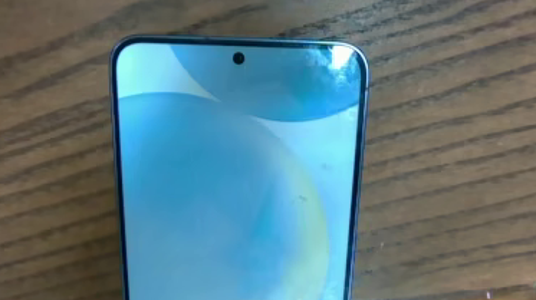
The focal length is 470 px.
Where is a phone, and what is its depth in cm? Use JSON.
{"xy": [240, 109], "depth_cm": 13.7}
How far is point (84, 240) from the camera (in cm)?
15.7
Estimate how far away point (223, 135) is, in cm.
13.9
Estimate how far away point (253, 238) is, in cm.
14.9
